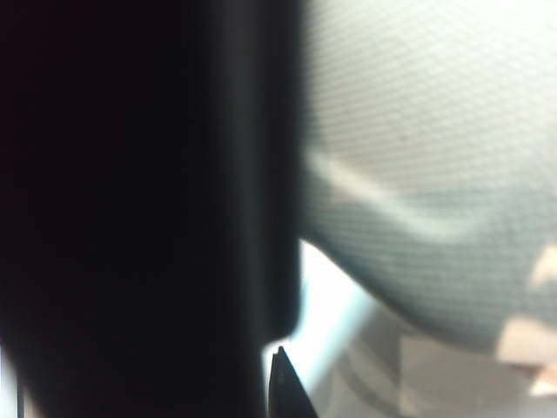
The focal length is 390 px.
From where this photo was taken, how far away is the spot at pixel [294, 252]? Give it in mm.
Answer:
153 millimetres from the camera.
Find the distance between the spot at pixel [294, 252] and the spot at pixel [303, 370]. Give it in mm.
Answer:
Just about 45 millimetres.
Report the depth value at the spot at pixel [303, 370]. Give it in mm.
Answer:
Estimated at 150 millimetres.
